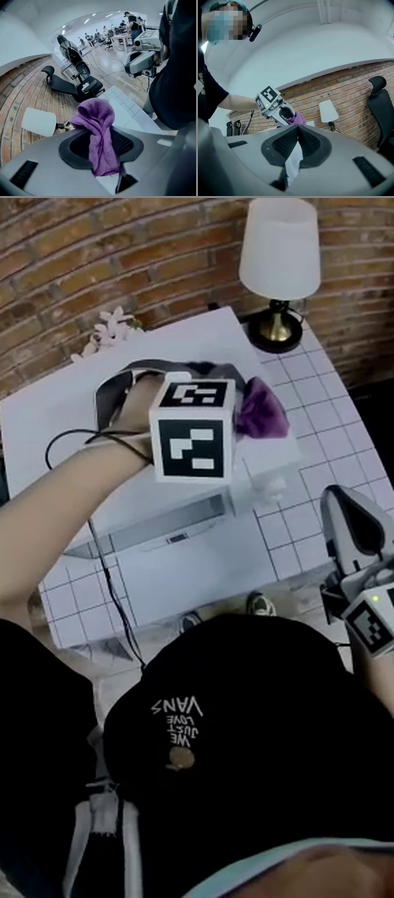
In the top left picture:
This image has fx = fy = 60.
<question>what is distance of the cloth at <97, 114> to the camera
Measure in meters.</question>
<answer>Maybe 0.101 meters.</answer>
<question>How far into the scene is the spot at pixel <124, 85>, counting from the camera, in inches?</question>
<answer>I'd estimate 51.1 inches.</answer>
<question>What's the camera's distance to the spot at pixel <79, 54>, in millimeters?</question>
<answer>Looks like 1290 millimeters.</answer>
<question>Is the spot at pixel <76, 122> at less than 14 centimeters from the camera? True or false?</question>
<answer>true</answer>
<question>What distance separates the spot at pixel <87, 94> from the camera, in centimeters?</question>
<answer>Approximately 101.1 centimeters.</answer>
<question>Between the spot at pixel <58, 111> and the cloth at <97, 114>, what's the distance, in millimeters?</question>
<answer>Close to 667 millimeters.</answer>
